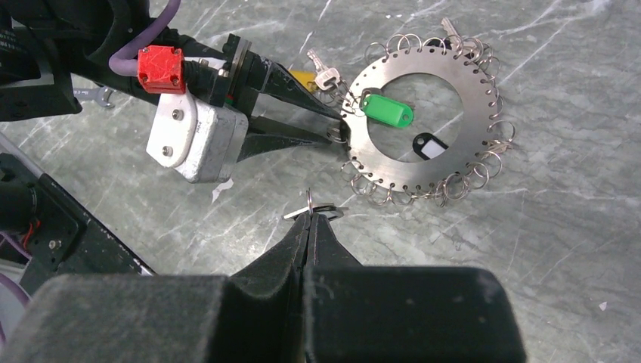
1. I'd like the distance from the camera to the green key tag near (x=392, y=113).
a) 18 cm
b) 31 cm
b)
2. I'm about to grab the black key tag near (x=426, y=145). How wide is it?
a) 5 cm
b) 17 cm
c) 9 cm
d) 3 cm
d)
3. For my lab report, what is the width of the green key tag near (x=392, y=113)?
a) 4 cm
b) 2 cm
b)
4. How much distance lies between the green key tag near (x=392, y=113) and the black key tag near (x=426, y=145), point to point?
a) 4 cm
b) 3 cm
a)
